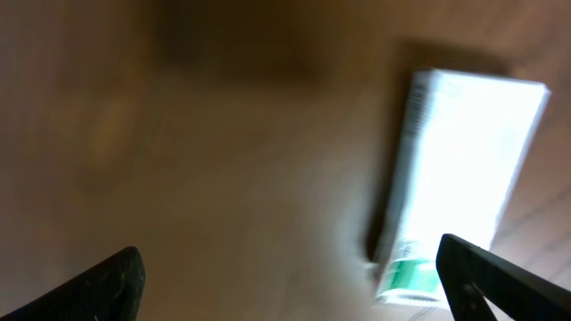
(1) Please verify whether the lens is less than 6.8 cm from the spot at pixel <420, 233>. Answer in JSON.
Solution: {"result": false}
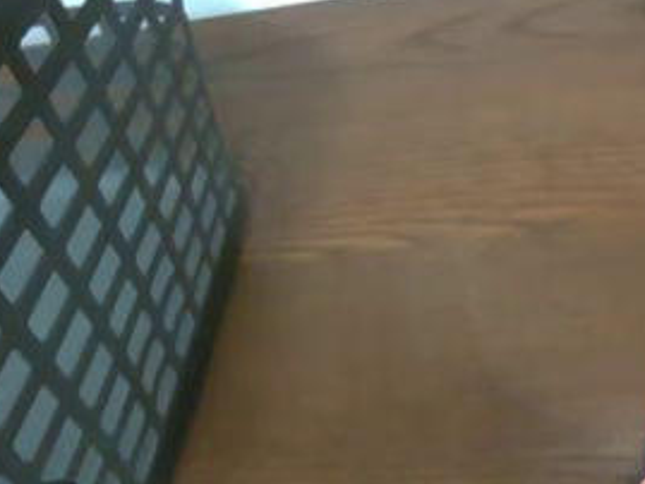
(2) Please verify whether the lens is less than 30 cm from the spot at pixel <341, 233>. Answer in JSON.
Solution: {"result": false}
